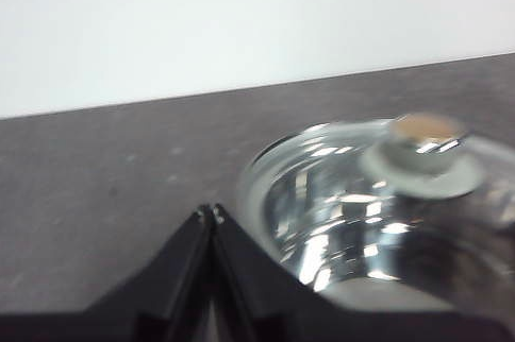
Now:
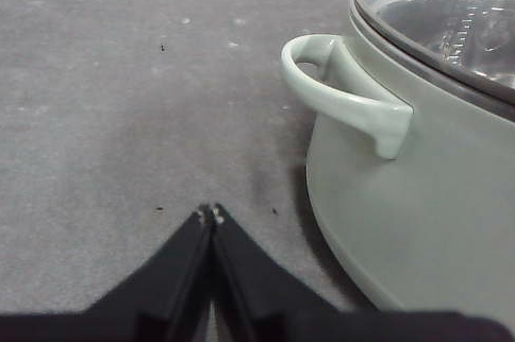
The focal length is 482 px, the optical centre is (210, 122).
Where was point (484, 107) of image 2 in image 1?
hidden
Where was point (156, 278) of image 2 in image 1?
on the gripper
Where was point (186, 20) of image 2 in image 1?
[130, 157]
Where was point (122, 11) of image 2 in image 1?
[74, 156]
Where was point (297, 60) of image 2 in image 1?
hidden
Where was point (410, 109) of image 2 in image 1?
hidden
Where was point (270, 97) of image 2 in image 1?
hidden
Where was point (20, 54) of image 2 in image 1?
out of view
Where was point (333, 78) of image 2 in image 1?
hidden
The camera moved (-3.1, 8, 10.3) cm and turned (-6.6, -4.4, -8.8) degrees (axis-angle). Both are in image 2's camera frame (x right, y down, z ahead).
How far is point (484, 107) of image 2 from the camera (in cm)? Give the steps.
Same point in image 1: hidden, so can't triangulate
Estimated depth ≈ 16.1 cm
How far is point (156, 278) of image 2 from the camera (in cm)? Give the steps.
Same point in image 1: it moves with the camera, so can't triangulate
Estimated depth ≈ 8.9 cm
